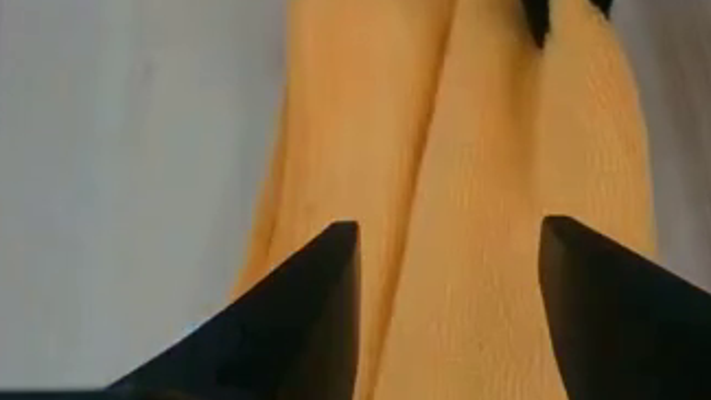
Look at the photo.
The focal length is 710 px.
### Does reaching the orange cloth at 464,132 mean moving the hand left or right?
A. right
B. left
A. right

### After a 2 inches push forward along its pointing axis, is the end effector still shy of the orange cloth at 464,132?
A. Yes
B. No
A. Yes

